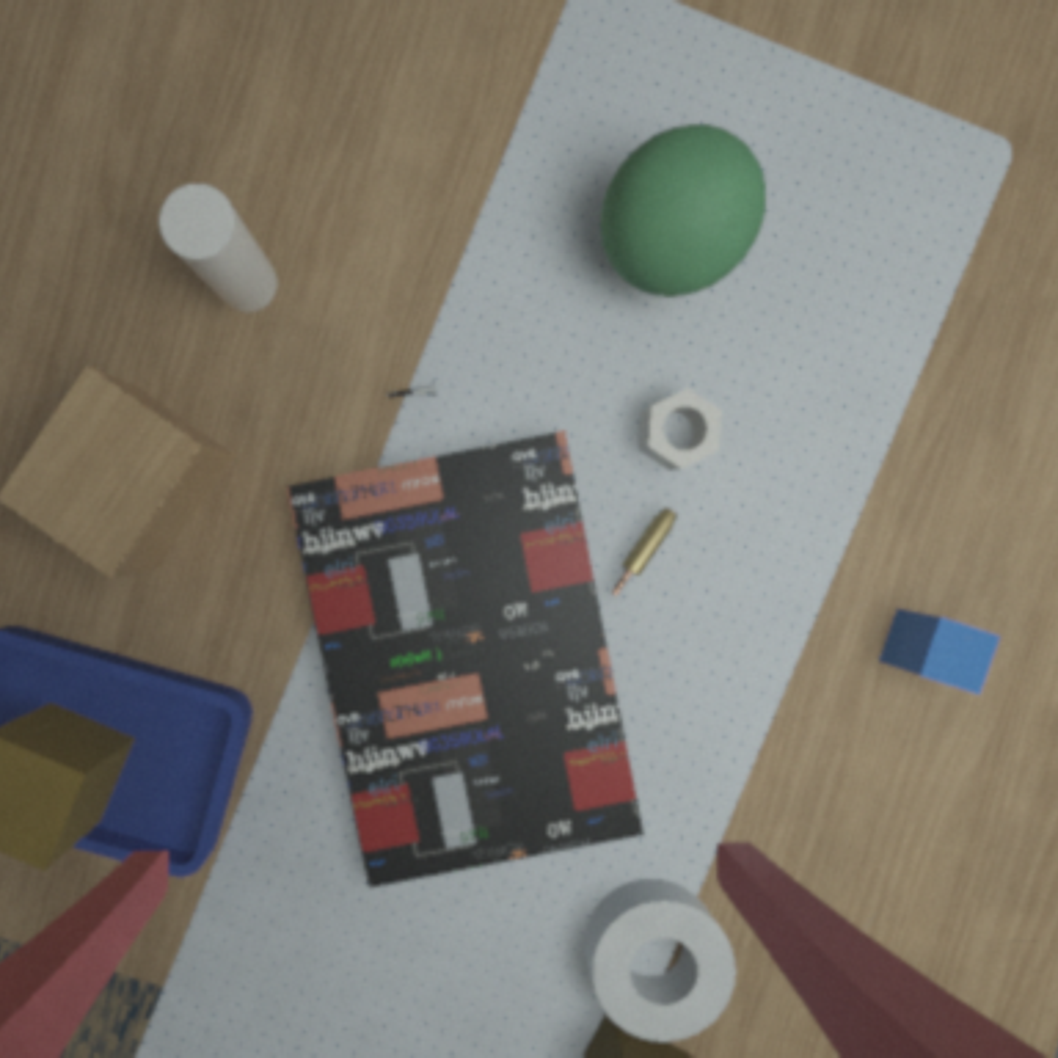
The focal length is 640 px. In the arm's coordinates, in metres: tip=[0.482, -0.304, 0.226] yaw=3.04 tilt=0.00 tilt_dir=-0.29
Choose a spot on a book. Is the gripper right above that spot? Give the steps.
Book: at (467, 659)
Going straight down, the gripper lands at: (440, 657)
Error right in the image ≈ 0.013 m
Error up in the image ≈ -0.002 m
Image right, in the arm's axes = (cos(yaw), sin(yaw)) = (cos(3.04), sin(3.04)) = (-0.995, 0.101)
Image up, in the arm's axes = (-sin(yaw), cos(yaw)) = (-0.101, -0.995)
Move = error right * image right + error up * image up = 0.013 * (-0.995, 0.101) + (-0.002) * (-0.101, -0.995) = (-0.013, 0.003) m
Target = tip + move = (0.482, -0.304) + (-0.013, 0.003) = (0.469, -0.301) m
Distance to move = sqrt((-0.013)^2 + 0.003^2) = 0.013 m
Lined up (within 0.02 m)? 0.013 < 0.02, so yes
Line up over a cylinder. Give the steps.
Cylinder: at (219, 246)
Going straight down, the gripper lands at: (440, 657)
Error right in the image ≈ -0.082 m
Error up in the image ≈ 0.173 m
Image right, in the arm's axes = (cos(yaw), sin(yaw)) = (cos(3.04), sin(3.04)) = (-0.995, 0.101)
Image up, in the arm's axes = (-sin(yaw), cos(yaw)) = (-0.101, -0.995)
Move = error right * image right + error up * image up = -0.082 * (-0.995, 0.101) + 0.173 * (-0.101, -0.995) = (0.064, -0.180) m
Target = tip + move = (0.482, -0.304) + (0.064, -0.180) = (0.546, -0.484) m
Distance to move = sqrt(0.064^2 + (-0.180)^2) = 0.191 m
Lined up to begin with (within 0.02 m)? 0.191 >= 0.02, so no
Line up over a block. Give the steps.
Block: at (114, 475)
Going straight down, the gripper lands at: (440, 657)
Error right in the image ≈ -0.135 m
Error up in the image ≈ 0.087 m
Image right, in the arm's axes = (cos(yaw), sin(yaw)) = (cos(3.04), sin(3.04)) = (-0.995, 0.101)
Image up, in the arm's axes = (-sin(yaw), cos(yaw)) = (-0.101, -0.995)
Move = error right * image right + error up * image up = -0.135 * (-0.995, 0.101) + 0.087 * (-0.101, -0.995) = (0.126, -0.100) m
Target = tip + move = (0.482, -0.304) + (0.126, -0.100) = (0.608, -0.404) m
Distance to move = sqrt(0.126^2 + (-0.100)^2) = 0.161 m
Lined up to begin with (within 0.02 m)? 0.161 >= 0.02, so no
